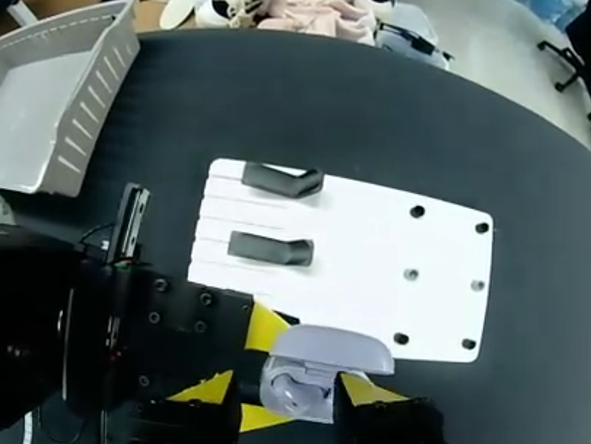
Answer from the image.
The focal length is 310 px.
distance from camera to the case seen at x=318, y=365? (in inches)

Roughly 4.2 inches.

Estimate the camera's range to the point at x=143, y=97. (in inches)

Roughly 12.1 inches.

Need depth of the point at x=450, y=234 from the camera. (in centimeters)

Roughly 28.3 centimeters.

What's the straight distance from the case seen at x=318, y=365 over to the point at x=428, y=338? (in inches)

Roughly 8.0 inches.

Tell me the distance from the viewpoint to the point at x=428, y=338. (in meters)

Roughly 0.262 meters.

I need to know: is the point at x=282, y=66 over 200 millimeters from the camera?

Yes.

